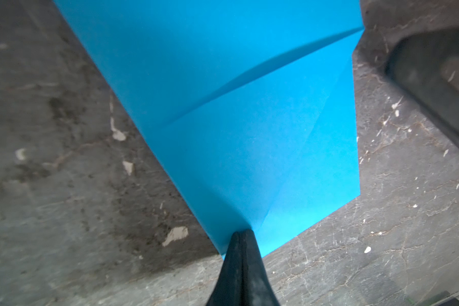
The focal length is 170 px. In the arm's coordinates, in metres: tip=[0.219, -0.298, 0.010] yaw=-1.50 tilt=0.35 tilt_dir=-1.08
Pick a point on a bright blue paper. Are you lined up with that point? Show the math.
Bright blue paper: pixel (228, 78)
Where the gripper would land: (239, 239)
Gap right in the image ≈ -0.005 m
Gap up in the image ≈ 0.081 m
Image right, in the arm's axes = (cos(yaw), sin(yaw)) = (cos(-1.50), sin(-1.50)) = (0.071, -0.997)
Image up, in the arm's axes = (-sin(yaw), cos(yaw)) = (0.997, 0.071)
Move = gap right · image right + gap up · image up = -0.005 · (0.071, -0.997) + 0.081 · (0.997, 0.071) = (0.080, 0.011) m
Target = tip + move = (0.219, -0.298) + (0.080, 0.011) = (0.299, -0.287) m
Length of the move = √(0.080² + 0.011²) = 0.081 m
Lined up (within 0.02 m)? 0.081 ≥ 0.02, so no
